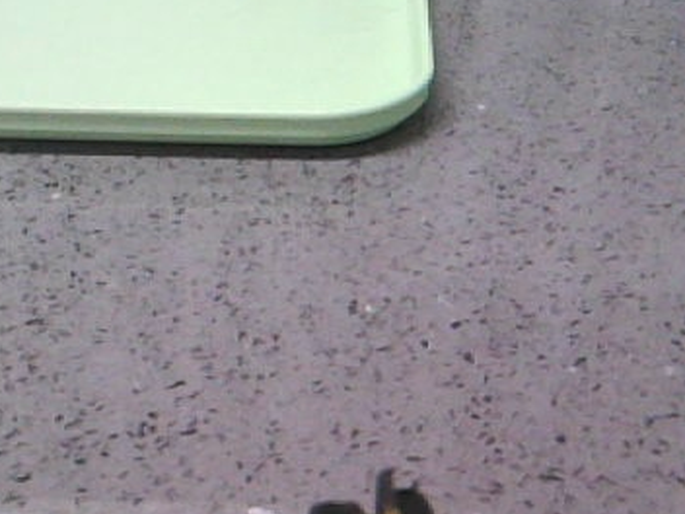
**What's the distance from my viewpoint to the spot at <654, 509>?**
169mm

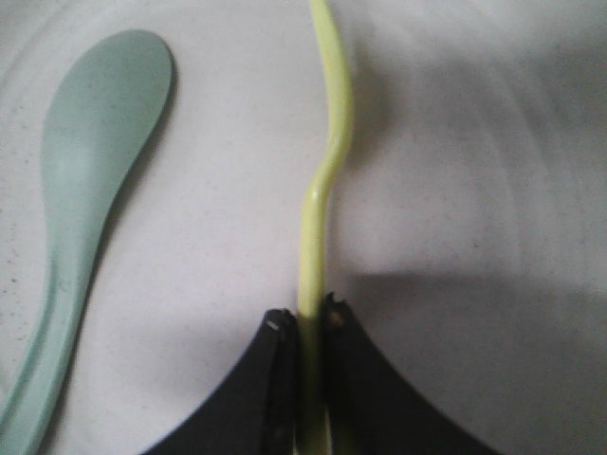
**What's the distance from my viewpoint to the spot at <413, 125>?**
135mm

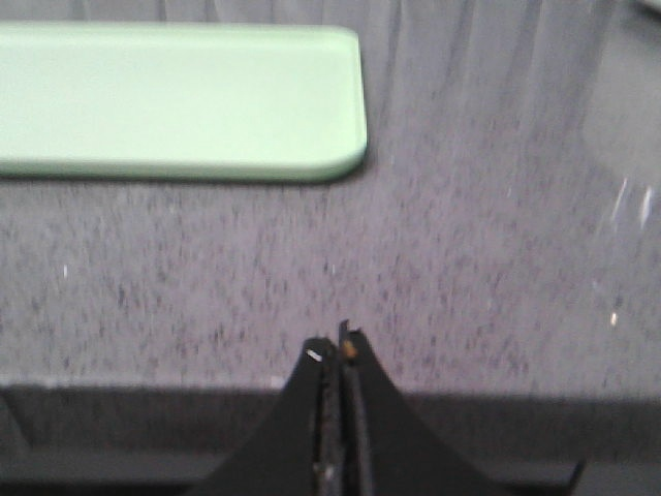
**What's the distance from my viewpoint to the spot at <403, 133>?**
333mm

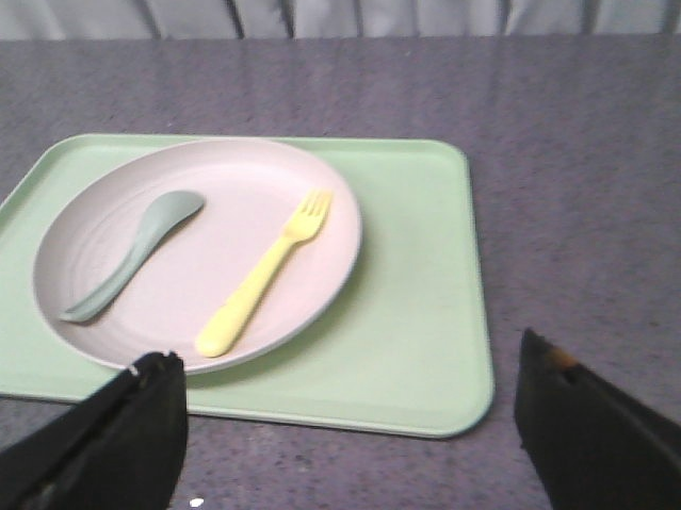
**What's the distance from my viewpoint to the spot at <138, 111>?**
549mm

